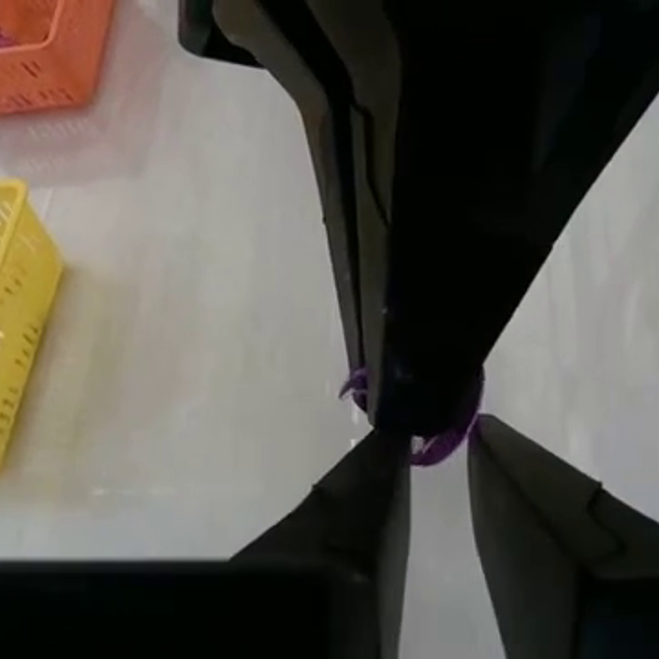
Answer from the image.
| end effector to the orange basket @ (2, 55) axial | 0.280 metres |
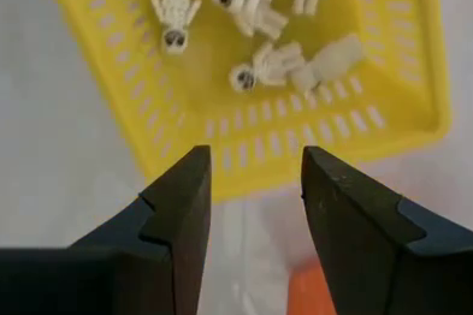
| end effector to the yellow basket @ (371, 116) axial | 0.051 metres |
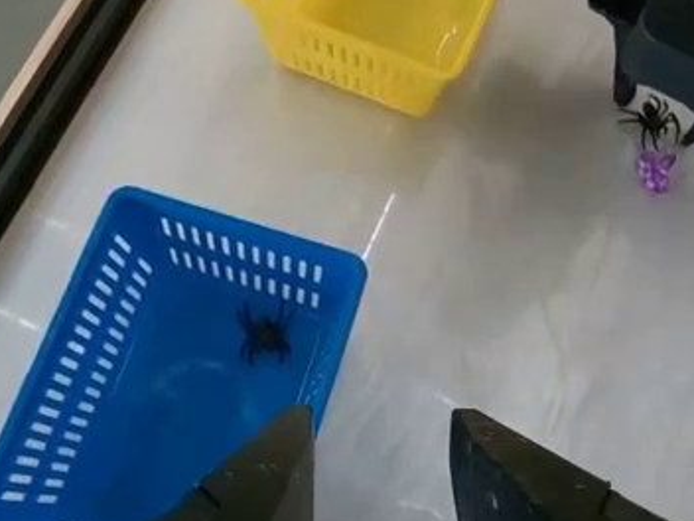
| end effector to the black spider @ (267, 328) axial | 0.189 metres |
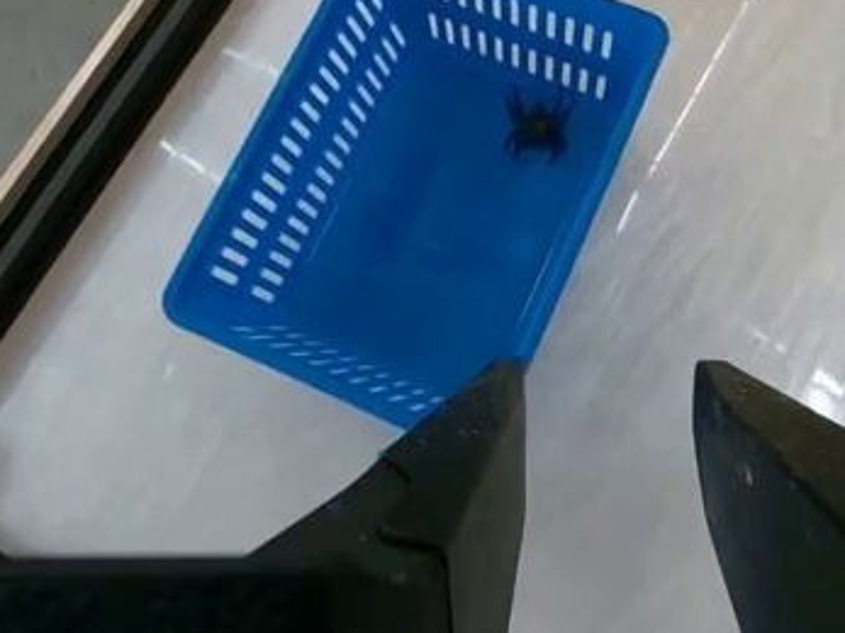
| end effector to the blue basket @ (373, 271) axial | 0.182 metres |
